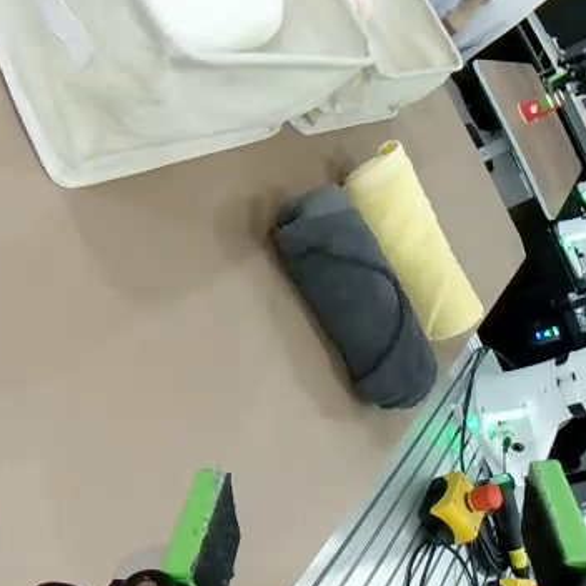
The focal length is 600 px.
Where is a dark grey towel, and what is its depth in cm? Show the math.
Pixel: (342, 272)
Endpoints: (299, 200), (416, 403)
Size in the image = sqrt((416 - 299)**2 + (403 - 200)**2) = 234 px
True size ~ 20.5 cm
Distance from the camera = focal length * true size / size in the image = 600 * 20.5 / 234 = 52.6 cm
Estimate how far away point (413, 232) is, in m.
0.628
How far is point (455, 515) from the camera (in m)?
0.803
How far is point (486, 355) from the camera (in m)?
1.164
